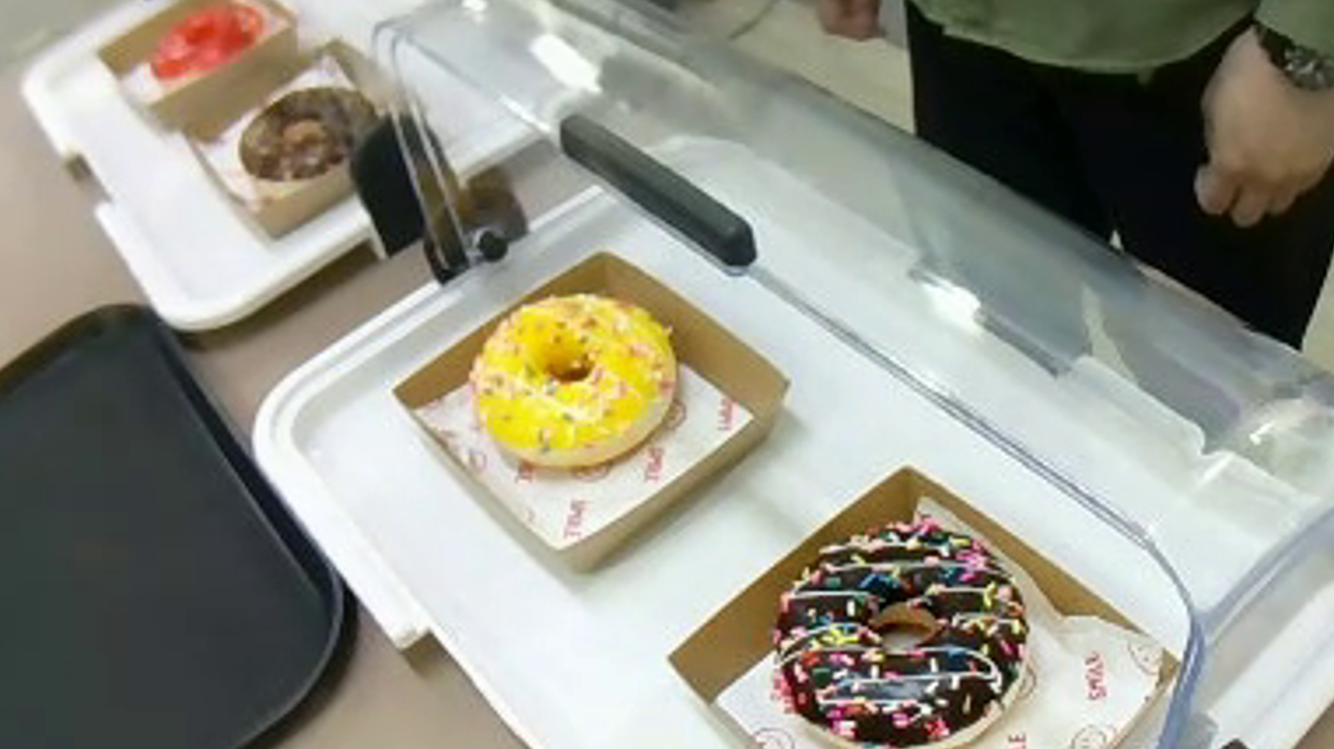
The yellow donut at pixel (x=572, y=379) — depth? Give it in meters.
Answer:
Around 0.581 m.
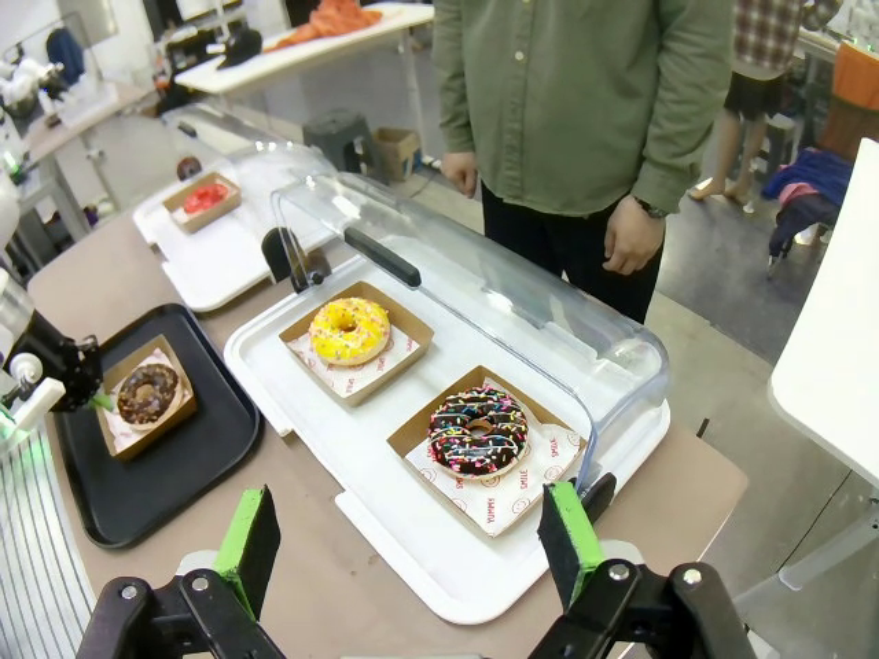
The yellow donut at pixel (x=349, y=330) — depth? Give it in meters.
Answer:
Around 0.581 m.
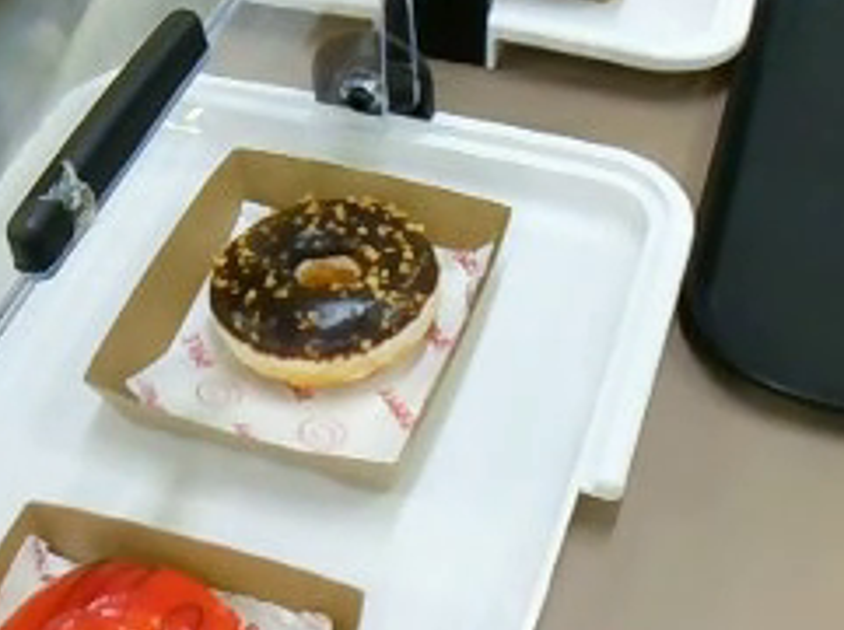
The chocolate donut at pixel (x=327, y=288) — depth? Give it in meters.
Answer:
Around 0.513 m.
